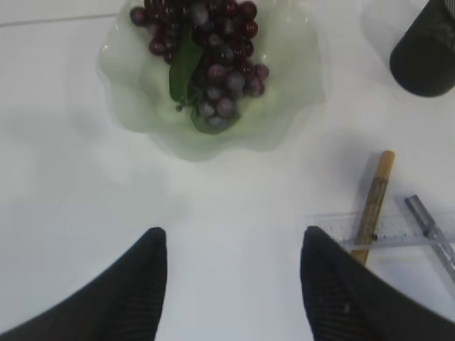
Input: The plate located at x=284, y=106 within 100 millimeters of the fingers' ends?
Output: nope
